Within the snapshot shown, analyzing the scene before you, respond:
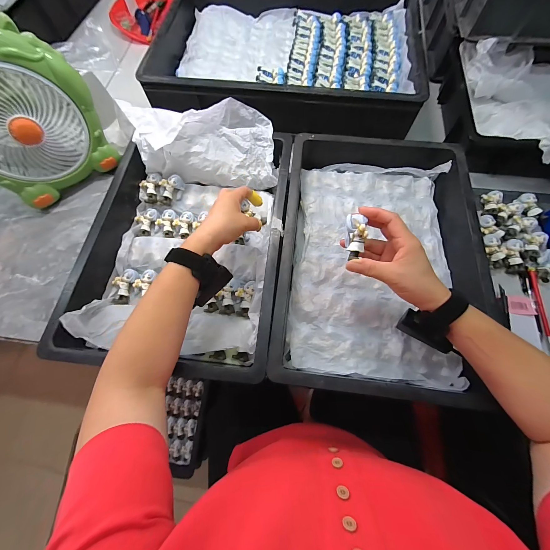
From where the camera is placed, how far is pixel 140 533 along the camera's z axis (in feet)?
0.578

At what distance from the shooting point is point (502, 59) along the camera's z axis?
0.537 meters

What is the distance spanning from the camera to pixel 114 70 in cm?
72.7

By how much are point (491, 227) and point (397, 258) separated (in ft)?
1.015

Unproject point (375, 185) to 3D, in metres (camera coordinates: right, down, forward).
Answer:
(0.207, -0.185, 0.508)

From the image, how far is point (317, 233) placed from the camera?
46.4cm

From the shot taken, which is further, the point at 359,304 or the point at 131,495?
the point at 359,304

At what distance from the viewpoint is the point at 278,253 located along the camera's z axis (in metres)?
0.383

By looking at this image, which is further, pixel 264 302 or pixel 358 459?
pixel 264 302

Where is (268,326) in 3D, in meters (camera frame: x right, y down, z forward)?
(-0.009, 0.071, 0.343)

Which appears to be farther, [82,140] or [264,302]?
[82,140]

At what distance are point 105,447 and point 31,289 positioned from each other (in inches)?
17.81

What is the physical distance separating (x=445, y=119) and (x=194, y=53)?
0.640 metres

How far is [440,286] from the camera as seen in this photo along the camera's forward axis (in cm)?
29.9

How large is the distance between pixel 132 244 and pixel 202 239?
221 mm

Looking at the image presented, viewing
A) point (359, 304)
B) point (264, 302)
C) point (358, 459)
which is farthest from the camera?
point (359, 304)

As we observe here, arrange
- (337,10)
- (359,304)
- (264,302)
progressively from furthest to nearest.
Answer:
(337,10), (359,304), (264,302)

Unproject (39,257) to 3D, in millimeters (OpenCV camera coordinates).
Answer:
(-486, -35, 508)

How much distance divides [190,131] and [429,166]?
0.474 meters

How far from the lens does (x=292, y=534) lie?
194 mm

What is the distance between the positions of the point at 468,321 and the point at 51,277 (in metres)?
0.708

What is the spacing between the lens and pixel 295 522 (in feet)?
0.662

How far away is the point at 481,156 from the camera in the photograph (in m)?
0.531
